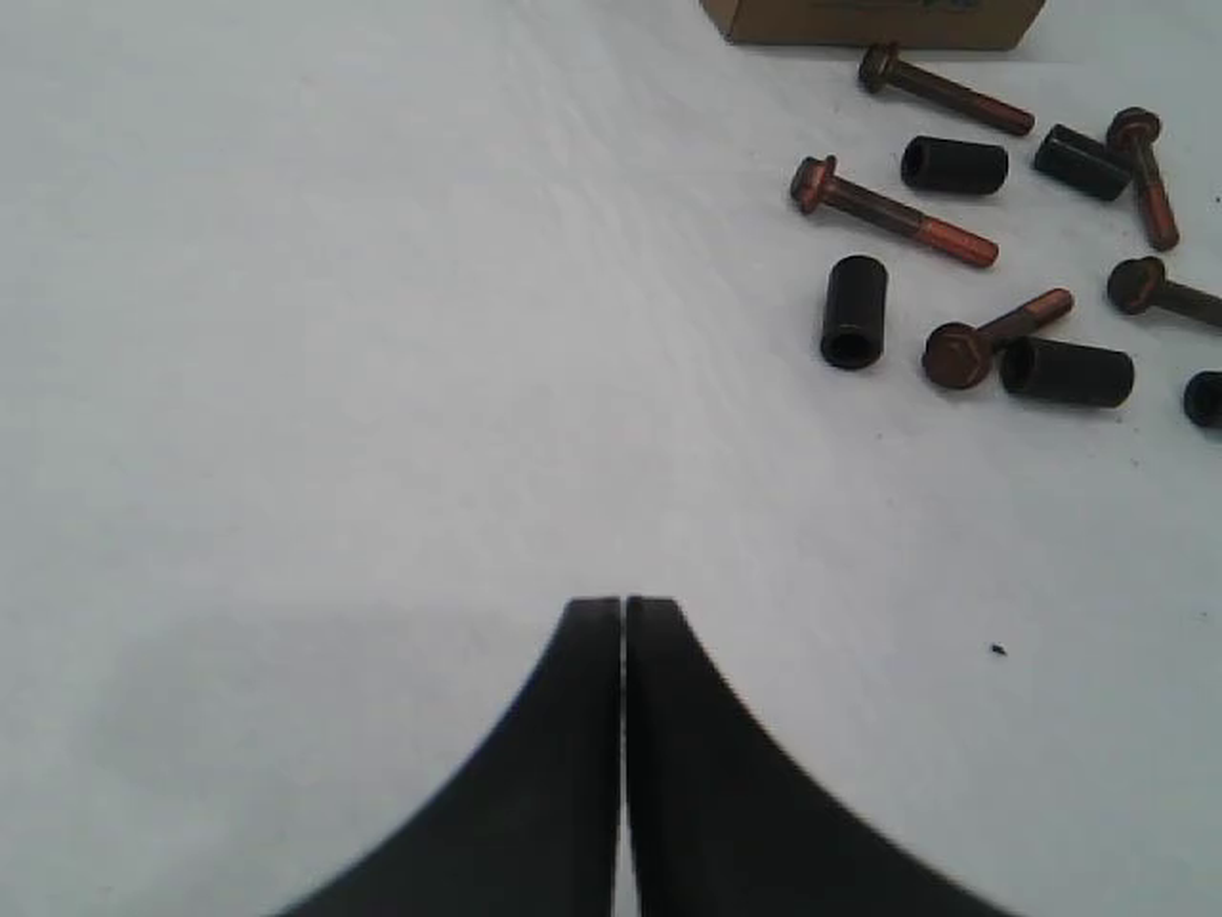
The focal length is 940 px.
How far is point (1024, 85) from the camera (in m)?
0.420
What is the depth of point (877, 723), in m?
0.211
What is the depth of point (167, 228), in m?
0.256
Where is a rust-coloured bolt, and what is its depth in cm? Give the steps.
Position in the image: (816, 186)
Edges: (795, 178), (968, 231)
Size in pixels = sqrt((968 - 795)**2 + (231 - 178)**2) = 181 px
True size ~ 6.2 cm
Depth = focal length * true size / size in pixels = 940 * 6.2 / 181 = 32.2 cm
